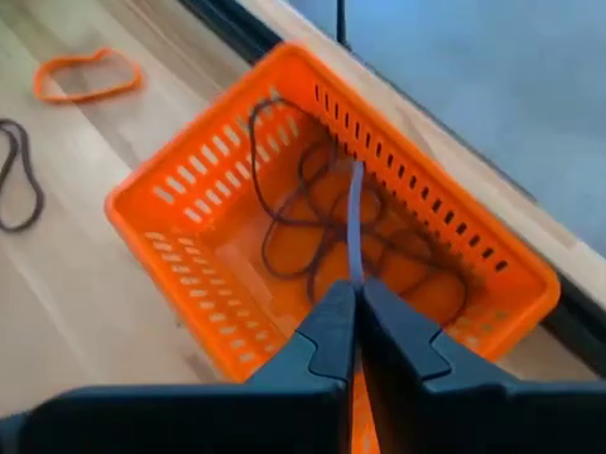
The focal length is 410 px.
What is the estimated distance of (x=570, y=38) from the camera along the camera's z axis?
3.628ft

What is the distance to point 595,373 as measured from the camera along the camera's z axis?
0.177m

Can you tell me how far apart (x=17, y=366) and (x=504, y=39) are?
1324 mm

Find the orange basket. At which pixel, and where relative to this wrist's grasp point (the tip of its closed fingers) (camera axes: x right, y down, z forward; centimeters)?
[213, 215], offset (-6.3, -2.5, 11.4)

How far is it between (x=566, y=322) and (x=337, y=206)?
0.118 metres

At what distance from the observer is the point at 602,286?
0.567ft

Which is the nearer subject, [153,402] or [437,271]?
[153,402]

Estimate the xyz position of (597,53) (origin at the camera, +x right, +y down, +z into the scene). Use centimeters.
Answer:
(81.3, -47.9, 108.0)

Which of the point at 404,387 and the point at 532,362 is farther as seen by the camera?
the point at 532,362

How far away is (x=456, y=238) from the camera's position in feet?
0.572

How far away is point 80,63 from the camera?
275 millimetres

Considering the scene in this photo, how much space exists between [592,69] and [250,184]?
1.249 meters

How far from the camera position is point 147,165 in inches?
7.03

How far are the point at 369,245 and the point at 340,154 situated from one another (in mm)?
51

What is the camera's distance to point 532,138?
1.059 meters

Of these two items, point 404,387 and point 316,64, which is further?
point 316,64

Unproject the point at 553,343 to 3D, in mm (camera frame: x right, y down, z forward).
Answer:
(116, 54, 183)

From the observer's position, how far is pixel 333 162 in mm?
219

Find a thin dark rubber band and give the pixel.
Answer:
(354,227)
